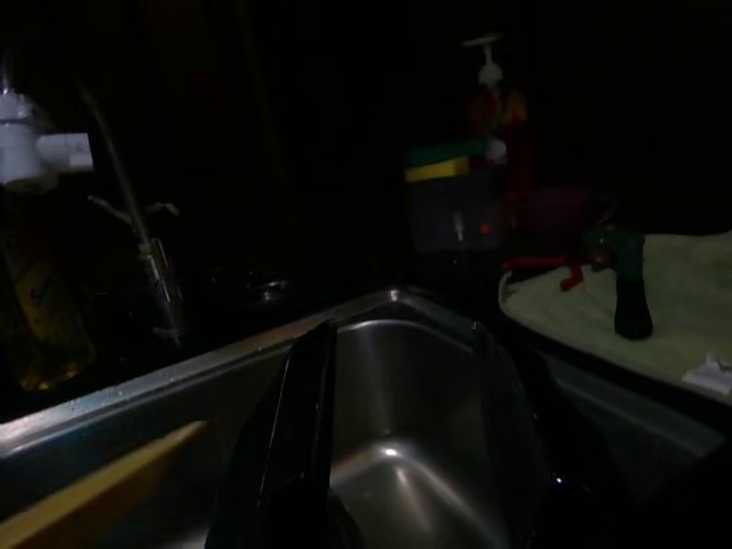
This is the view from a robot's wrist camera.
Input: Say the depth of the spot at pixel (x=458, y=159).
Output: 61 cm
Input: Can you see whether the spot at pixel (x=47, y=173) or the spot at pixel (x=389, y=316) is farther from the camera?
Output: the spot at pixel (x=389, y=316)
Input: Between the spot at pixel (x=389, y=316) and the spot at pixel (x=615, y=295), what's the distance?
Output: 24 cm
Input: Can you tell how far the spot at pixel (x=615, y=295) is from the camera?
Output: 39 cm
